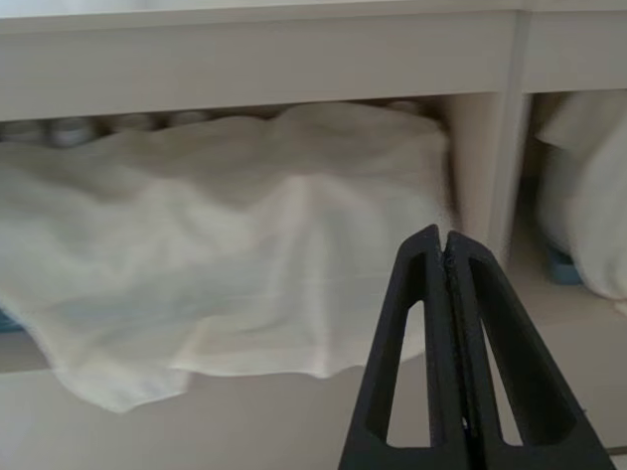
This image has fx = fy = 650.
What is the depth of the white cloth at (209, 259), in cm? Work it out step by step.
Real size ≈ 37.8 cm
Edge pixels: (193, 125), (224, 375)
Size in pixels = sqrt((224 - 193)^2 + (375 - 125)^2) = 252 px
Distance = focal length * real size / size in pixels = 650 * 37.8 / 252 = 97.5 cm
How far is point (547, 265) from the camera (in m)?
1.059
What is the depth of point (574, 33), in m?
0.668
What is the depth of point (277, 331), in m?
0.931
